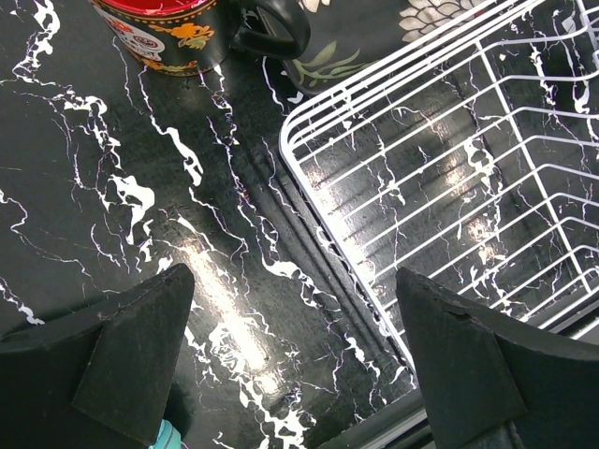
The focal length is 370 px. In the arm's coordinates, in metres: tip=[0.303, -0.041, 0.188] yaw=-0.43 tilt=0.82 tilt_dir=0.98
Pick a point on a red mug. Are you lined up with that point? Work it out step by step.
Red mug: pixel (182, 37)
Where the gripper would land if it went straight down: (263, 237)
Gap right in the image ≈ -0.058 m
Gap up in the image ≈ 0.131 m
Image right, in the arm's axes = (cos(yaw), sin(yaw)) = (cos(-0.43), sin(-0.43)) = (0.909, -0.417)
Image up, in the arm's axes = (-sin(yaw), cos(yaw)) = (0.417, 0.909)
Move = gap right * image right + gap up * image up = -0.058 * (0.909, -0.417) + 0.131 * (0.417, 0.909) = (0.002, 0.143) m
Goal = tip + move = (0.303, -0.041) + (0.002, 0.143) = (0.305, 0.102) m
Length of the move = sqrt(0.002^2 + 0.143^2) = 0.143 m
Lined up (within 0.02 m)? 0.143 >= 0.02, so no
